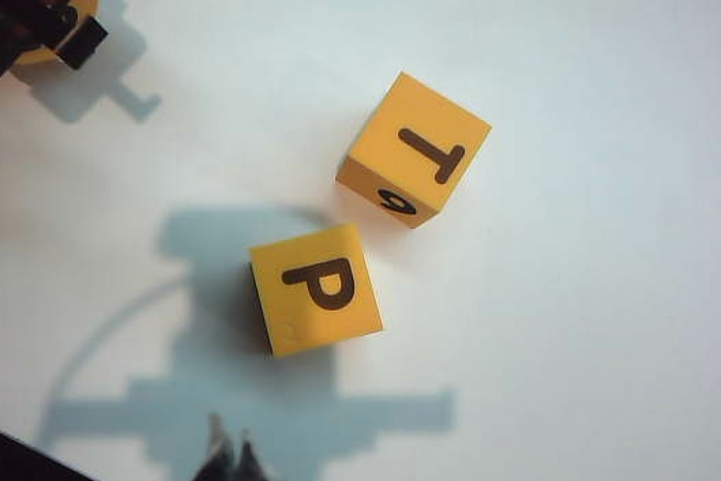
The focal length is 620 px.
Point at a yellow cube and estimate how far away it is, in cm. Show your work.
Pixel: (316, 293)
Endpoints: (261, 303), (368, 276)
Apparent size = sqrt((368 - 261)**2 + (303 - 276)**2) = 110 px
Real size ~ 4.9 cm
Depth = focal length * real size / apparent size = 620 * 4.9 / 110 = 27.6 cm
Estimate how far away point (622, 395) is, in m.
0.32
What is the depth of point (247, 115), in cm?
34.0
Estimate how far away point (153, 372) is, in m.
0.31
